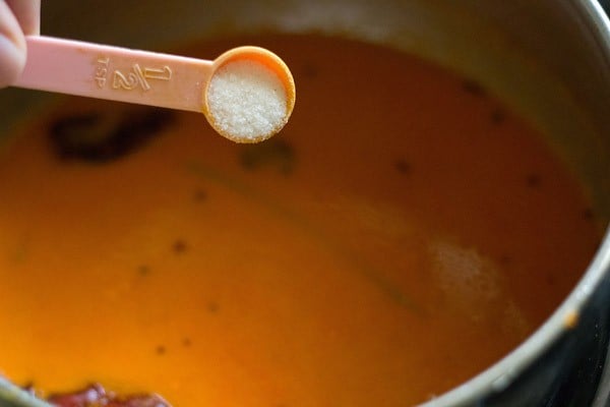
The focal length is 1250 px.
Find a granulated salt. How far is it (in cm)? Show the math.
Position in the image: (247, 101)
Edge pixels: (224, 65), (269, 135)
Size in the image = √((269 − 224)² + (135 − 65)²) = 83 px
Real size ≈ 2.0 cm
Depth = focal length × real size ÷ size in the image = 1250 × 2.0 ÷ 83 = 30.1 cm
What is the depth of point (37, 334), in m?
0.365
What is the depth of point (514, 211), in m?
0.386
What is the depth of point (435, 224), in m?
0.385
